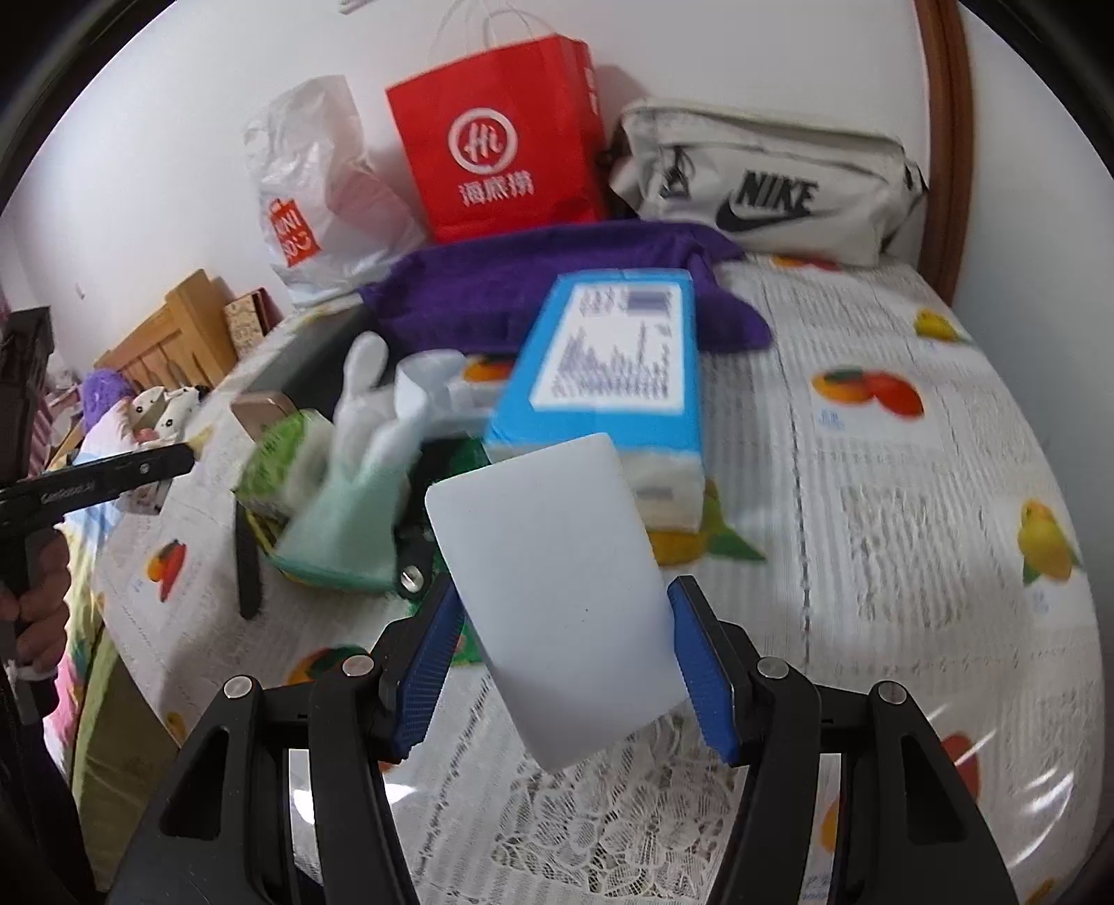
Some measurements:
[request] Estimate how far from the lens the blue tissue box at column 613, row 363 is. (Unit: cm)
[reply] That's 18.9 cm.
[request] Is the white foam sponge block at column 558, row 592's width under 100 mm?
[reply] Yes
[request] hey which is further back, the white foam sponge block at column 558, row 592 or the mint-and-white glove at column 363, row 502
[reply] The farther one is the mint-and-white glove.
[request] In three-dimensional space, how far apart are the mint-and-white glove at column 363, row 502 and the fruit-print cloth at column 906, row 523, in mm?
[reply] Best guess: 262 mm.
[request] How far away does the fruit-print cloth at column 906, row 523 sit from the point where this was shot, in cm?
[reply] It's about 16.5 cm away.
